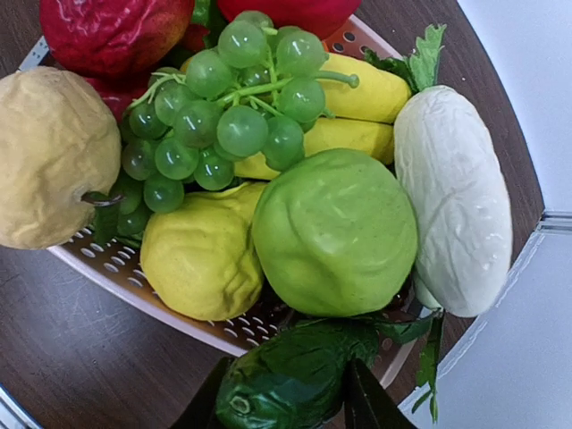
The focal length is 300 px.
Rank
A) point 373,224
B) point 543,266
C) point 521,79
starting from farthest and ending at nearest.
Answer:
point 543,266
point 521,79
point 373,224

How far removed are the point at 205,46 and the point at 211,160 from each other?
0.068 m

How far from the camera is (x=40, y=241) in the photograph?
0.083 metres

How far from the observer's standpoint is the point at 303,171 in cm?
10.8

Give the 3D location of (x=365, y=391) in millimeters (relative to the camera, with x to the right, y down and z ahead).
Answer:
(20, 47, 68)

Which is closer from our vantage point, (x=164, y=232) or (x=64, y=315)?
(x=164, y=232)

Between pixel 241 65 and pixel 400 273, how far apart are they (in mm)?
96

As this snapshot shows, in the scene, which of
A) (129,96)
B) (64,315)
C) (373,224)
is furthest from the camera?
(64,315)

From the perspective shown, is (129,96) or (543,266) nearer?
(129,96)

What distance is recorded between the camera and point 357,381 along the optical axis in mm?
73

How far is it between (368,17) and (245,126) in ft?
0.861

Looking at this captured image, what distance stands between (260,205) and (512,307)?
1.475ft

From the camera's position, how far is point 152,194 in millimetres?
122

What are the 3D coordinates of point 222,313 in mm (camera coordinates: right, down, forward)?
(-31, 47, 133)

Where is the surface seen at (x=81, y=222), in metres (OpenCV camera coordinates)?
(-0.082, 0.004, 0.100)

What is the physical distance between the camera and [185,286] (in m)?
0.124

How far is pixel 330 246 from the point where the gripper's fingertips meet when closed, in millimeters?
45

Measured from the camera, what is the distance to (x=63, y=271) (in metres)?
0.182

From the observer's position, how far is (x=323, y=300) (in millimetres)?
109

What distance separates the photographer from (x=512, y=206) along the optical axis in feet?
1.155

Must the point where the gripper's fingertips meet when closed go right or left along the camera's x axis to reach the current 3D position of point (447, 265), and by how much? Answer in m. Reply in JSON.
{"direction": "right", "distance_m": 0.063}

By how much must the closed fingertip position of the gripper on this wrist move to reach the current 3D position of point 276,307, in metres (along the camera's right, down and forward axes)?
(-0.010, 0.004, 0.090)

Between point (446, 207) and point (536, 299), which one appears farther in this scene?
point (536, 299)

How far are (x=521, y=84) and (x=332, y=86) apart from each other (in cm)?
41.4

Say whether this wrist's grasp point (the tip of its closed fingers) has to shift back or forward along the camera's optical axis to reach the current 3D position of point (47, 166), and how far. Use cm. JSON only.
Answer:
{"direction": "back", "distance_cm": 1.8}

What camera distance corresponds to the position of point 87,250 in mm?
133

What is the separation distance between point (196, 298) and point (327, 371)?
7.2cm
